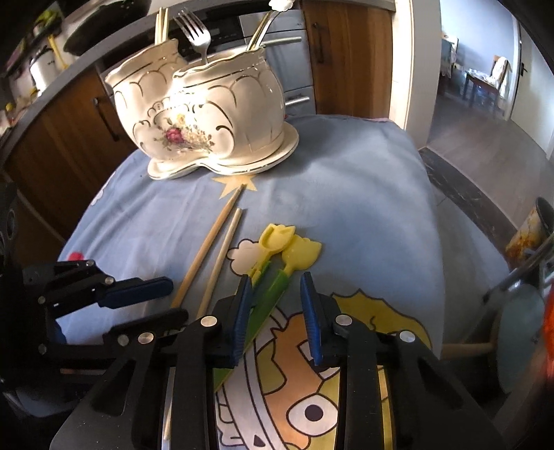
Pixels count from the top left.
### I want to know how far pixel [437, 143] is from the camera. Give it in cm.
100.1 centimetres

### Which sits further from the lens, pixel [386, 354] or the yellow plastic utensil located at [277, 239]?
the yellow plastic utensil located at [277, 239]

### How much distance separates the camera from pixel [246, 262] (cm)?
15.1 centimetres

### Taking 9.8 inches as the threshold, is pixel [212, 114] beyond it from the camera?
nope

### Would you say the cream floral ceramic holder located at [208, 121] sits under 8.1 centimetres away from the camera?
nope

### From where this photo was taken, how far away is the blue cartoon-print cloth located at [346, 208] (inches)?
6.4 inches

